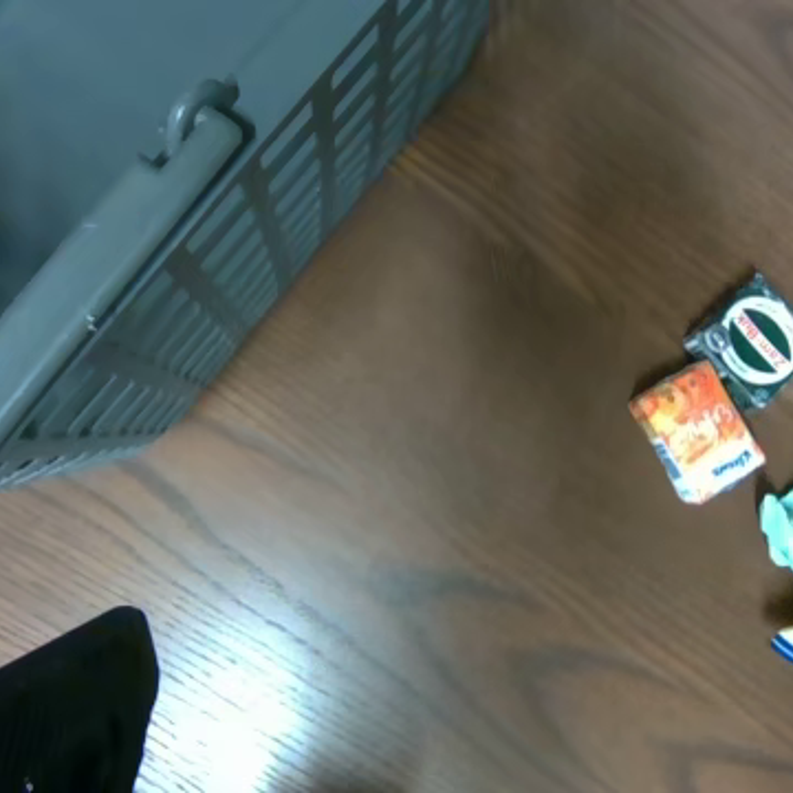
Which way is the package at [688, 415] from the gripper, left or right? Going by the photo, right.
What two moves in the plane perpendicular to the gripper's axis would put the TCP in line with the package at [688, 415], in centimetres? Move the gripper 11.7 centimeters right and 12.7 centimeters down.
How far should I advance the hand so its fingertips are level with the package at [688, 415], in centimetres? 31.2 centimeters along the approach axis.
